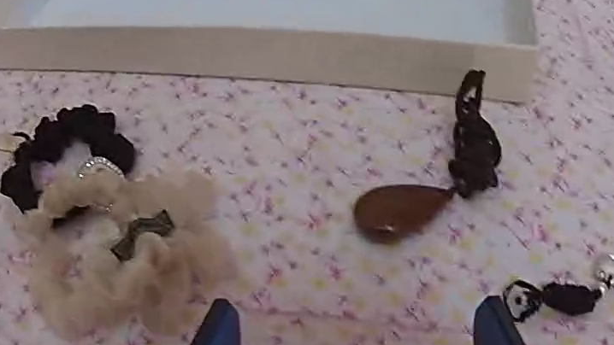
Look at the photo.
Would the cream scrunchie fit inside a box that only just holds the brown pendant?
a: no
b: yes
a
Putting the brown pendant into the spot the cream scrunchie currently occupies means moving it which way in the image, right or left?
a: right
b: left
b
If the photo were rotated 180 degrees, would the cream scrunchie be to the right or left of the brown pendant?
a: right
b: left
a
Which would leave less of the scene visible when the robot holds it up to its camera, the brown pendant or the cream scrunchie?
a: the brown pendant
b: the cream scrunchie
b
